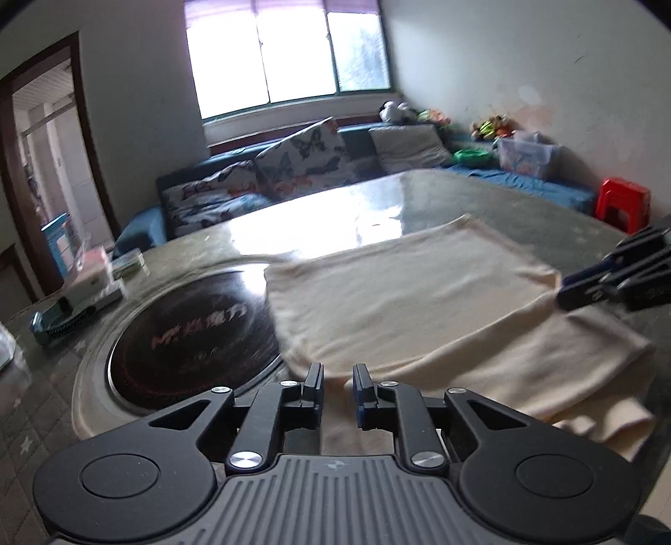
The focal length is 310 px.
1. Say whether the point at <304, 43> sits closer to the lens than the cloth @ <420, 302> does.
no
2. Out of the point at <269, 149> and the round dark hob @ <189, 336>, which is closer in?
round dark hob @ <189, 336>
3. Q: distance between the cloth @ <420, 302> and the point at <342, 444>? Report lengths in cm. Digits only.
15.2
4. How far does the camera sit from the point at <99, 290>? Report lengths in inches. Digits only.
14.8
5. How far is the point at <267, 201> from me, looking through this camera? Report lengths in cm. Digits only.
176.0
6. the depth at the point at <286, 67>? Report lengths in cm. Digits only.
231.0
